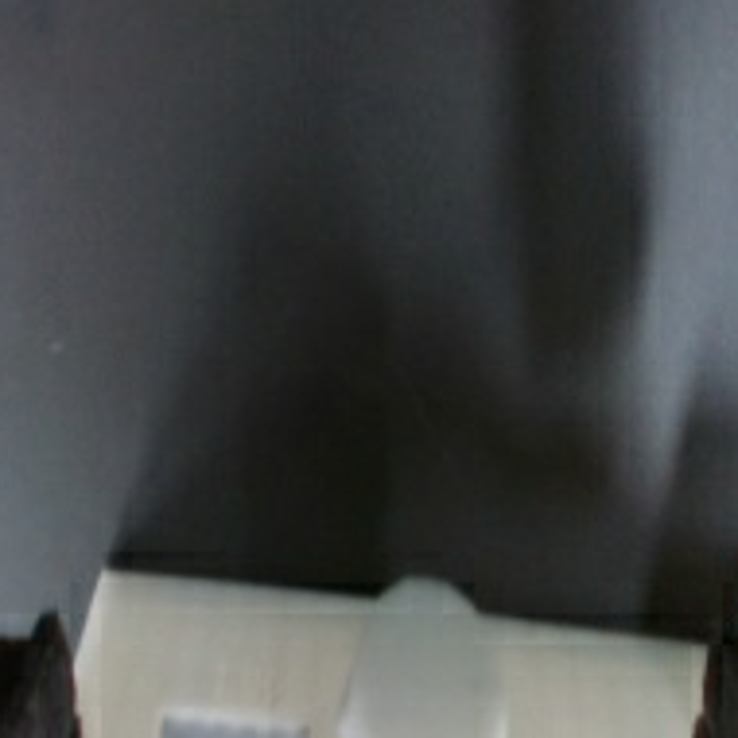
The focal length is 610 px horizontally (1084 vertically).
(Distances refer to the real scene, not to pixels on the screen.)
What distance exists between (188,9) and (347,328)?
0.036 m

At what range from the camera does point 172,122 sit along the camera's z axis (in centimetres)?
8.8

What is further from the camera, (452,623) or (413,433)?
(413,433)

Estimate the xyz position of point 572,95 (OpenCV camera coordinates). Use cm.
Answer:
(2.8, -2.1, 8.5)

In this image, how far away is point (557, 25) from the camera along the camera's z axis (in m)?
0.082

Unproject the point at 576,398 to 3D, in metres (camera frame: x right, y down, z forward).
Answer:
(0.034, 0.003, 0.101)

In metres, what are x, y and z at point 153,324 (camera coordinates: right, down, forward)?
(-0.035, -0.004, 0.100)

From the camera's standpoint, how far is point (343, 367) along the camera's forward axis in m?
0.101

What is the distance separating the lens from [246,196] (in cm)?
9.2

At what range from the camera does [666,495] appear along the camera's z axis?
0.107 meters

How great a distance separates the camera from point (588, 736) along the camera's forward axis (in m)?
0.108

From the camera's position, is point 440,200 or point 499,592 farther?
point 499,592

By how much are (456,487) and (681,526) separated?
1.56 inches

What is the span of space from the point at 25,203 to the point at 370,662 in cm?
6.6

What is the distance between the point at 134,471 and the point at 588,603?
0.086 meters

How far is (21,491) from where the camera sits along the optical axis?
0.114 meters

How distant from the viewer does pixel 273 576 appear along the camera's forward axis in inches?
4.67

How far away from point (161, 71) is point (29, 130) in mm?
22

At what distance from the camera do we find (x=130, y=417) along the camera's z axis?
107 millimetres

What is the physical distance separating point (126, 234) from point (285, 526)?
41mm

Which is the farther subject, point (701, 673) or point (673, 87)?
point (701, 673)
